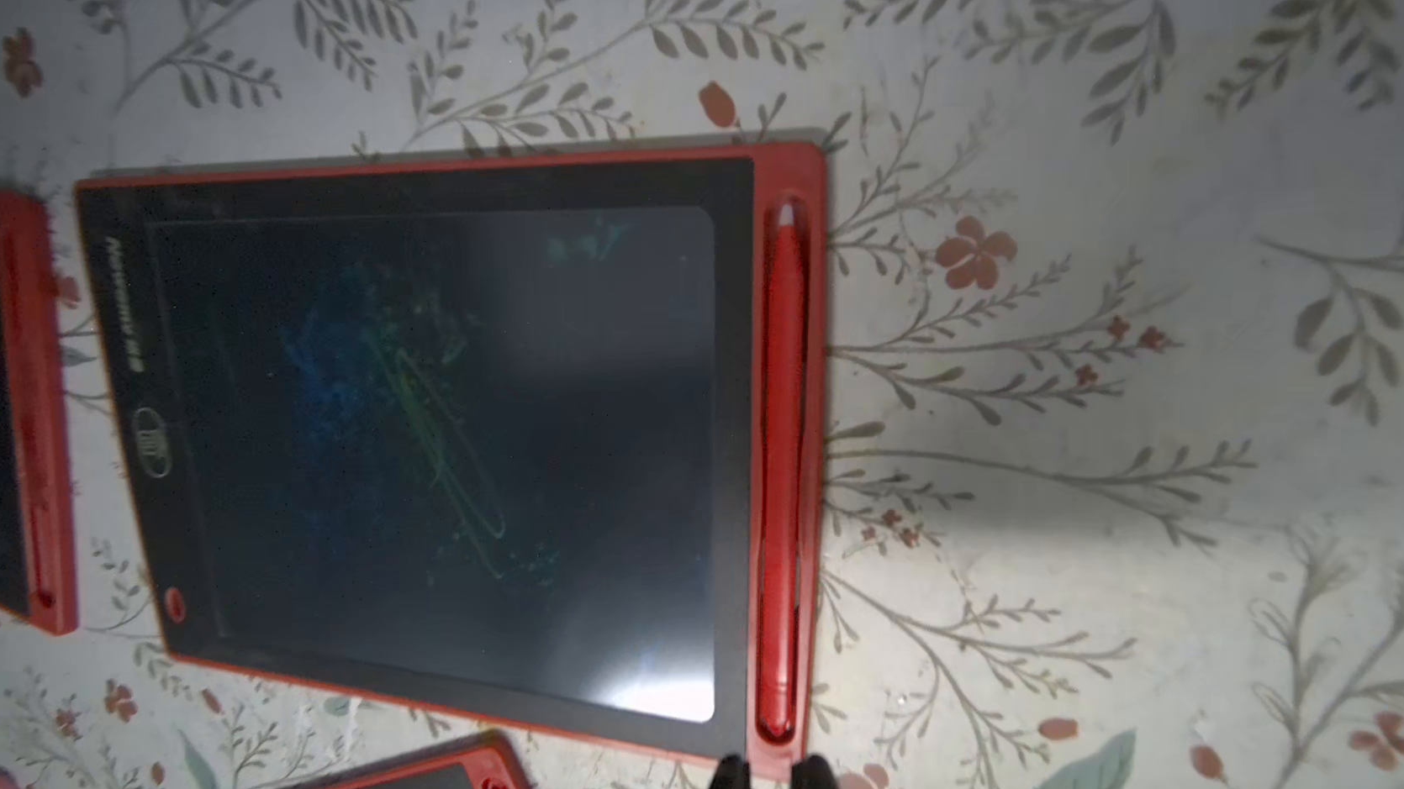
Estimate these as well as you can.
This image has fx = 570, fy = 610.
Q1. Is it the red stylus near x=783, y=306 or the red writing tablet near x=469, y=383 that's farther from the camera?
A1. Farther: the red writing tablet

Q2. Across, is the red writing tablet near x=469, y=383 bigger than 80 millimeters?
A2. Yes.

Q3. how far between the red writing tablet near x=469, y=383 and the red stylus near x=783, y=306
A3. Best guess: 8.6 centimeters.

